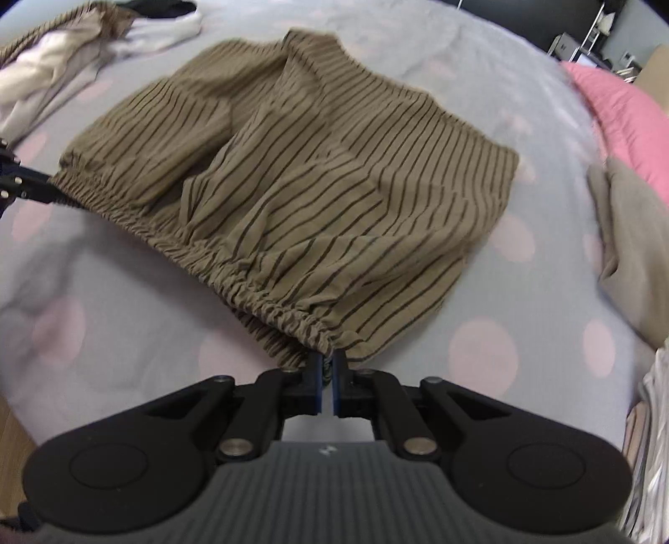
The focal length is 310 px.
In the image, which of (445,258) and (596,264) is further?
(596,264)

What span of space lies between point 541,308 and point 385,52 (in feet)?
1.722

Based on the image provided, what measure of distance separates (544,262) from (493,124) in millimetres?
260

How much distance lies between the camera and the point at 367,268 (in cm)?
18.0

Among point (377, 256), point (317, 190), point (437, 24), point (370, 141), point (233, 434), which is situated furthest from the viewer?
point (437, 24)

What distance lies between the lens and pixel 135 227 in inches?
7.30

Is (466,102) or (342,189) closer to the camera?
(342,189)

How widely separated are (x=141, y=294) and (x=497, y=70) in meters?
0.849

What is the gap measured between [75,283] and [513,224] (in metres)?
0.466

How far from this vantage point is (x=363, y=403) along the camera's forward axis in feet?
0.291

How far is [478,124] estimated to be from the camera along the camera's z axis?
15.79 inches

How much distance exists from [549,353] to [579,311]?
0.085 metres

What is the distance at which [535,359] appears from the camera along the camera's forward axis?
9.74 inches

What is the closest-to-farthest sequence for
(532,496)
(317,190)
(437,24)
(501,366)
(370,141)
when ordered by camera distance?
(532,496) < (317,190) < (501,366) < (370,141) < (437,24)

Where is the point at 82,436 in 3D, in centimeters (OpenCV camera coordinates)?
(-5.6, 3.4, 4.8)

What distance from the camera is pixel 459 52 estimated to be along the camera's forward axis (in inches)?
21.81

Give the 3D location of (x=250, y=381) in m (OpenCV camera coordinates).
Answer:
(-0.057, 0.070, 0.215)

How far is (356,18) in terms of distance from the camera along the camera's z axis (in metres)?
0.567

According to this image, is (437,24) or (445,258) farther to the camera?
(437,24)

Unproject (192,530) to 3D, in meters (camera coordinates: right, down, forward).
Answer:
(-0.021, 0.038, 0.033)

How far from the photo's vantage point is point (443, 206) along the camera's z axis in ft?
0.737

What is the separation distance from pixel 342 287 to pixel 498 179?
225mm

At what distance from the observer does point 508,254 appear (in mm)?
296
